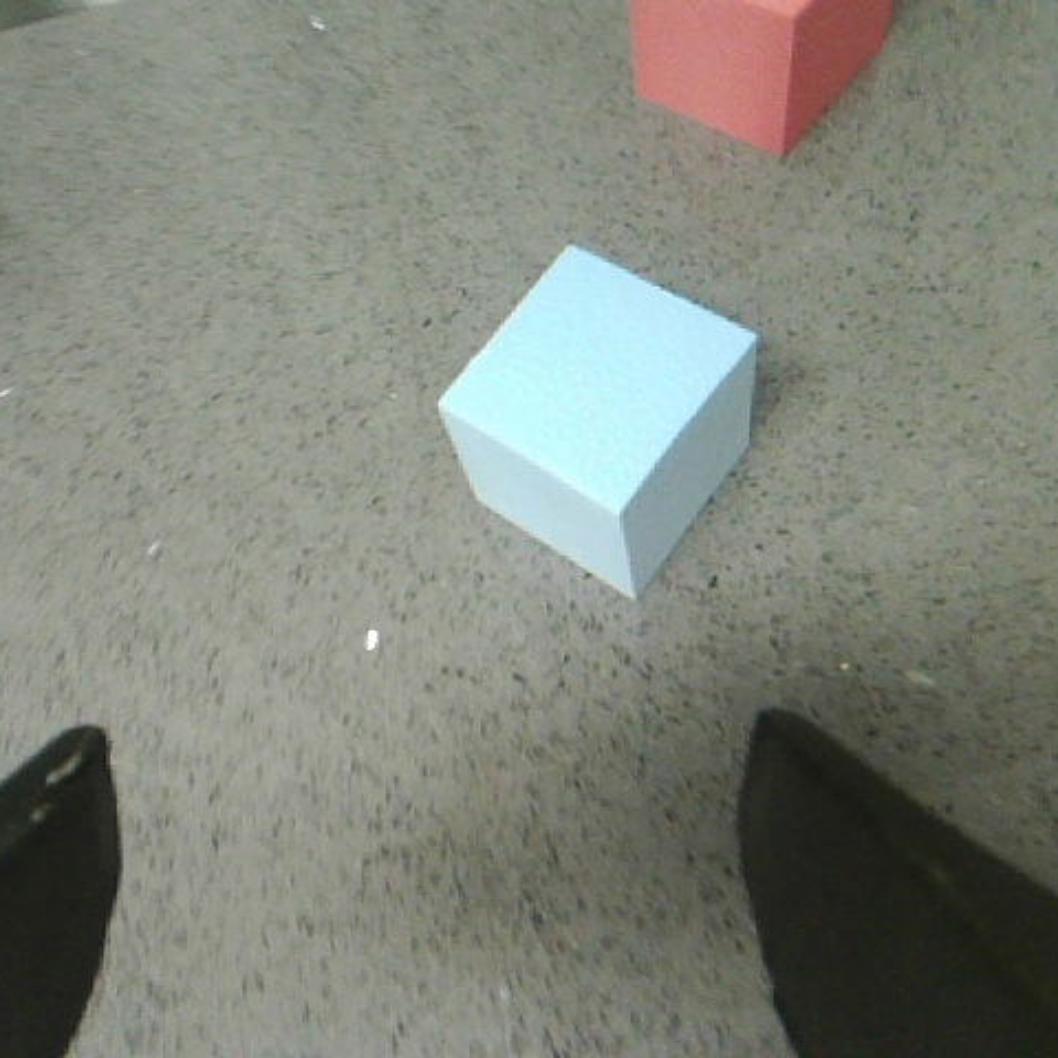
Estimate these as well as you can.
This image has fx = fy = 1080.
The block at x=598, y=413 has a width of 0.080 m.
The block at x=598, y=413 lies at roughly 0.277 m from the camera.
